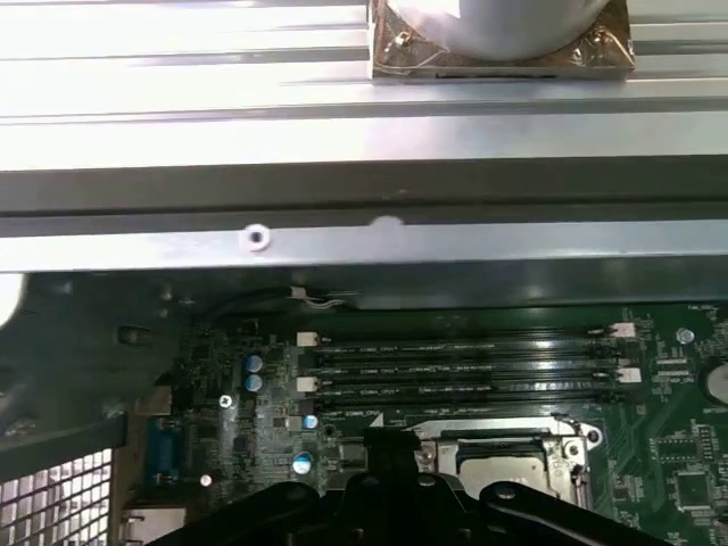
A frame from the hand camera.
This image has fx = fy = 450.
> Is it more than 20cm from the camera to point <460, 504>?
nope
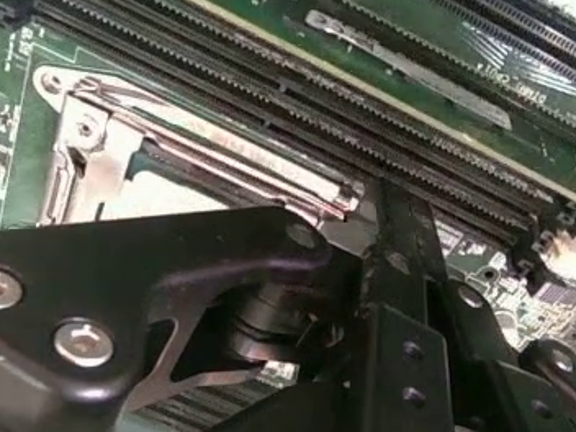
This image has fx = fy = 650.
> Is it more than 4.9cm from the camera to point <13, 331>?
yep
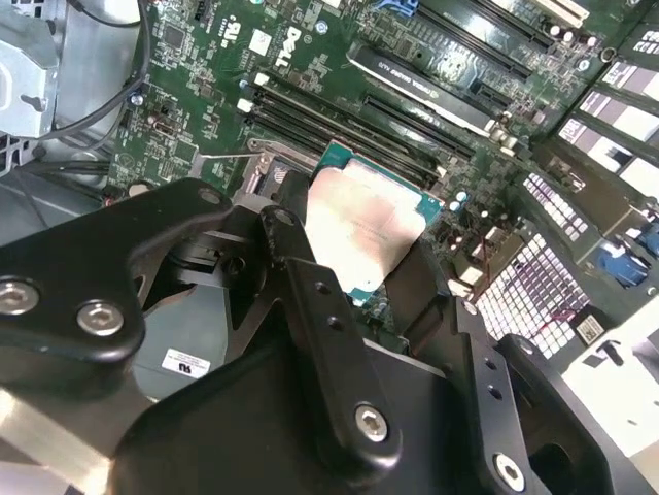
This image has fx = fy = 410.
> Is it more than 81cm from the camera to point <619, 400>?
nope
